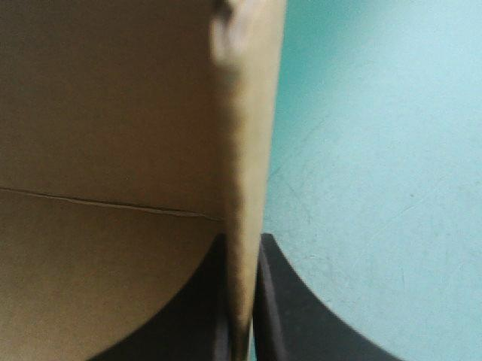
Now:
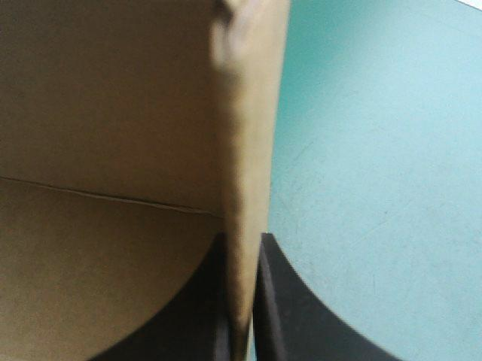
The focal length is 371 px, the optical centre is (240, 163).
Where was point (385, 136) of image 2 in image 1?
[406, 109]
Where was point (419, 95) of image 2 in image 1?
[443, 61]
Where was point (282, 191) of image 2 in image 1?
[291, 177]
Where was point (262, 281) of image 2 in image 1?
on the gripper
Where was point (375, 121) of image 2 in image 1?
[394, 93]
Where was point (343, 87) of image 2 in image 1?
[355, 57]
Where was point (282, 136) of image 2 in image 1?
[288, 115]
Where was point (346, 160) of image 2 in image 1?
[362, 138]
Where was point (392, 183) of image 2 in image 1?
[417, 162]
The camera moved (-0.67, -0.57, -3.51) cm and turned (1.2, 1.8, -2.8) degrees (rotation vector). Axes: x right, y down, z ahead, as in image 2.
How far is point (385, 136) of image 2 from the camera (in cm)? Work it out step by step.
Same point in image 1: (406, 109)
Lens distortion: small
Without the rotation = (406, 109) rotated by (-1.2, -1.8, 2.8) degrees = (394, 125)
Disparity in y = 125 - 136 = -11 px
Pixels from centre = 125 - 163 = -38 px
Depth = (focal length * move down - pixels from centre * move ahead) / disparity = (371 * (-0.57) - (-38) * (-3.51)) / (-11) = (-211.47 - 133.38) / (-11) = -344.85 / (-11) = 31.4 cm
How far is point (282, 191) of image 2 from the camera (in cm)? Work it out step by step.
Same point in image 1: (291, 177)
Lens distortion: small
Without the rotation = (291, 177) rotated by (-1.2, -1.8, 2.8) degrees = (278, 187)
Disparity in x = 278 - 282 = -4 px, too small to triangulate
Depth by eye ~ 28.7 cm
